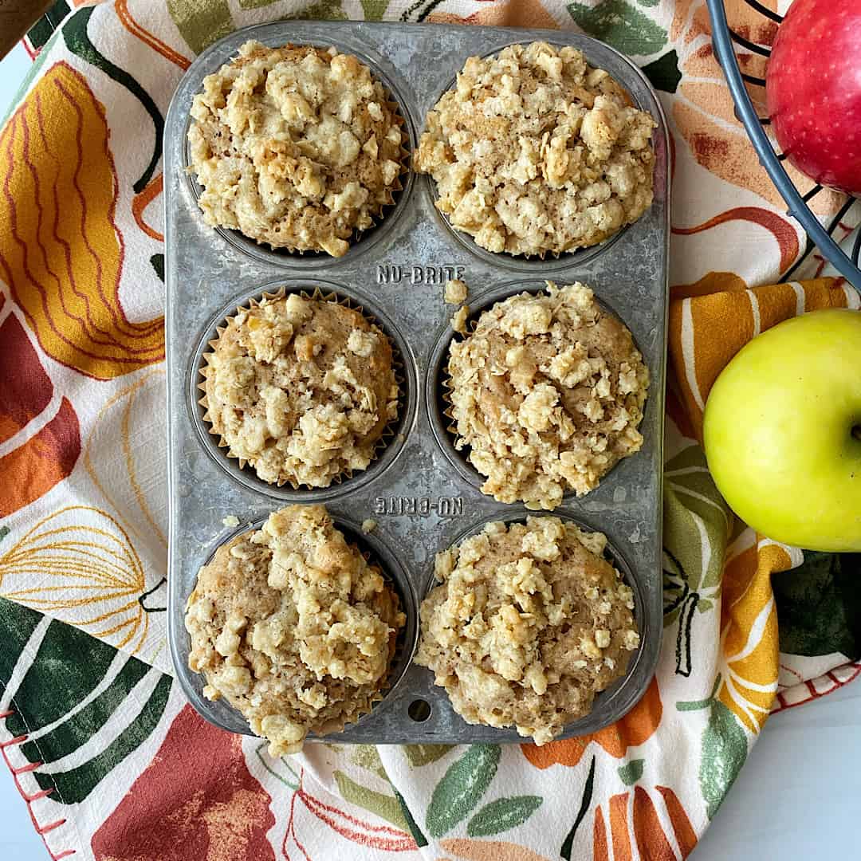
Q: depth from camera for the galvanized metal muffin pan at pixel x=422, y=332
[centimetres]
A: I'd estimate 47.9 cm.
Q: Depth estimate for the muffin at pixel x=293, y=627, please. [centimetres]
A: Depth: 45.7 cm.
Q: So how far away from us is the fluted paper liner at pixel x=312, y=297 in this picture? [centimetres]
A: 47.6 cm, roughly.
